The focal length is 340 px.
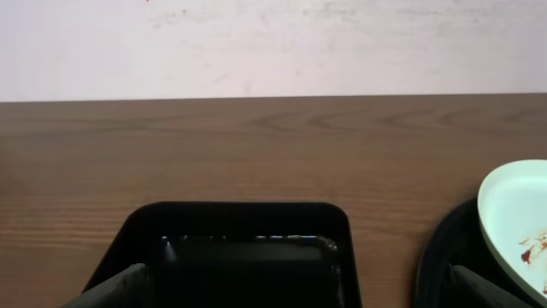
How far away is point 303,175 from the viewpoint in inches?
16.07

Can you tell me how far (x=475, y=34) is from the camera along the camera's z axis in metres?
0.529

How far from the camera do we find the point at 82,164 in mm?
456

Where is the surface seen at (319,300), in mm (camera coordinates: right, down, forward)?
(37, 115, 261)

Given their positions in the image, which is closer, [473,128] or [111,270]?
[111,270]

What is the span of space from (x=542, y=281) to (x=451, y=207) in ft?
0.372

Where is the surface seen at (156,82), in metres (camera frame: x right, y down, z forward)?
(-0.204, -0.125, 0.614)

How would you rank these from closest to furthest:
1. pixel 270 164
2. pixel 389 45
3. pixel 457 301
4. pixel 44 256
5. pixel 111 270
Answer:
pixel 457 301 < pixel 111 270 < pixel 44 256 < pixel 270 164 < pixel 389 45

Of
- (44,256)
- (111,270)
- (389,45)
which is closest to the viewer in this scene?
(111,270)

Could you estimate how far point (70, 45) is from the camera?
1.941 ft

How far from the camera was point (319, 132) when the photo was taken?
1.624ft

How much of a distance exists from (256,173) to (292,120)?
0.150 metres

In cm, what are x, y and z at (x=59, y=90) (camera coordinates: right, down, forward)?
(-38.1, -11.4, 63.3)

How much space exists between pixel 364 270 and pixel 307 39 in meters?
0.384

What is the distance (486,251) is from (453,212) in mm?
45

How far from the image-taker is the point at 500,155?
16.71 inches

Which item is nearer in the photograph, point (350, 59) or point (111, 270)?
point (111, 270)

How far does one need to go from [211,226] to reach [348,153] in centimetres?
21.3

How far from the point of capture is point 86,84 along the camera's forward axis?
0.625 m

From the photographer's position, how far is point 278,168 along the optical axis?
424mm

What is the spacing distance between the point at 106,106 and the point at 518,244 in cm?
62.4

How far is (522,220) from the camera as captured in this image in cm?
28.6

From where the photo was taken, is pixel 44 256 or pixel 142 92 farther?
pixel 142 92
